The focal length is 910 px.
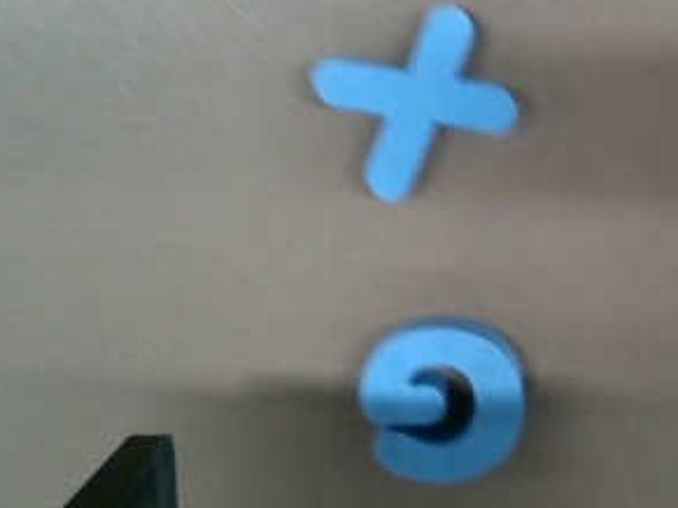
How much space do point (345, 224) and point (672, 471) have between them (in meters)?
0.083

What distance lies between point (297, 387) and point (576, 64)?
0.085 m

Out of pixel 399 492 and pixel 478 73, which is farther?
pixel 399 492

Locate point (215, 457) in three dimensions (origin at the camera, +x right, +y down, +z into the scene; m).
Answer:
(-0.024, 0.041, 0.196)

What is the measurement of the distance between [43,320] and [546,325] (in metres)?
0.100

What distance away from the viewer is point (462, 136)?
0.566 ft

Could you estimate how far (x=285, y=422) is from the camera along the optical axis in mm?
192

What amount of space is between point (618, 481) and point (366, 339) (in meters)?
0.059

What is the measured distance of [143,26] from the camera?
0.585 ft

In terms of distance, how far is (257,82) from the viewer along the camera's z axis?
177mm

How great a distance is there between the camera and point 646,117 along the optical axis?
16.6 cm

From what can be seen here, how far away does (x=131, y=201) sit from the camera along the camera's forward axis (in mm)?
187

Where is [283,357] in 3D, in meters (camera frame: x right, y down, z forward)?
(-0.010, 0.020, 0.189)

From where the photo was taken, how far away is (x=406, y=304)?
0.598ft

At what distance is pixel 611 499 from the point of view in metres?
0.184

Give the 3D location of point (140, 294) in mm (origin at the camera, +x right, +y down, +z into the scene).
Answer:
(-38, 7, 191)

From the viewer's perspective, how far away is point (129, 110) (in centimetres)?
18.3

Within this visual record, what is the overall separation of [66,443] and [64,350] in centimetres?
2.0

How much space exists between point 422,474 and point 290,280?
0.046m

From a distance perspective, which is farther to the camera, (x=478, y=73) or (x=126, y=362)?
(x=126, y=362)

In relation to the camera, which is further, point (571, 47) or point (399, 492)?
point (399, 492)
